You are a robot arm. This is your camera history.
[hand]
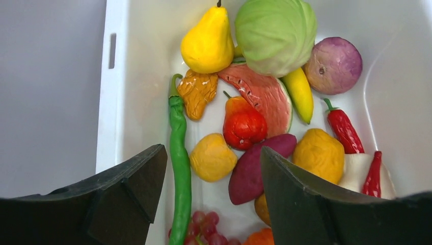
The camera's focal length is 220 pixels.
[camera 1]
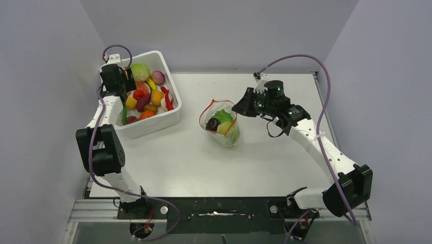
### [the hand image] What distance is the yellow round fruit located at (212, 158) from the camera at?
Around 10.8 in.

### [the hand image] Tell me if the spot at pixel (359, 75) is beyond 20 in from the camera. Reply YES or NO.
NO

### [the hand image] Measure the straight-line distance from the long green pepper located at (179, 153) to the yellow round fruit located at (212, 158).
Around 1.7 in.

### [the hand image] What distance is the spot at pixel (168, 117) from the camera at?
Roughly 12.3 in.

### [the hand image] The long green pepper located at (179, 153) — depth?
Somewhere near 11.2 in.

